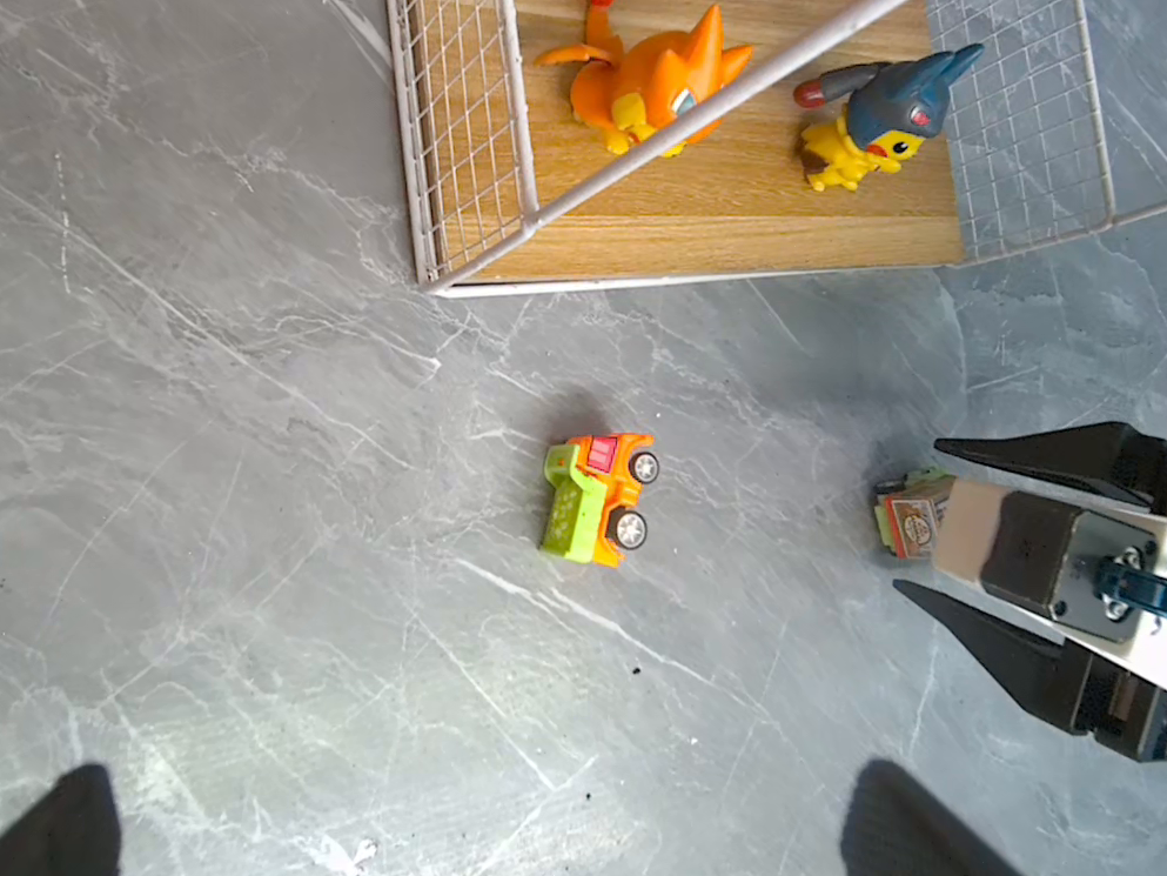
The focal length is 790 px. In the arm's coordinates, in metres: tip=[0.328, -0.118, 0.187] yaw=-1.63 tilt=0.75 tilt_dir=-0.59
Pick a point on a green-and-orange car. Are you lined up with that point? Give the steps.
Green-and-orange car: pixel (599, 472)
Where the gripper would land if lowered vertically: (246, 620)
Gap right in the image ≈ 0.117 m
Gap up in the image ≈ 0.044 m
Image right, in the arm's axes = (cos(yaw), sin(yaw)) = (cos(-1.63), sin(-1.63)) = (-0.059, -0.998)
Image up, in the arm's axes = (-sin(yaw), cos(yaw)) = (0.998, -0.059)
Move = gap right × image right + gap up × image up = 0.117 × (-0.059, -0.998) + 0.044 × (0.998, -0.059) = (0.037, -0.119) m
New position = tip + move = (0.328, -0.118) + (0.037, -0.119) = (0.365, -0.237) m
Distance to move = √(0.037² + (-0.119)²) = 0.125 m
Lined up (within 0.02 m)? 0.125 ≥ 0.02, so no
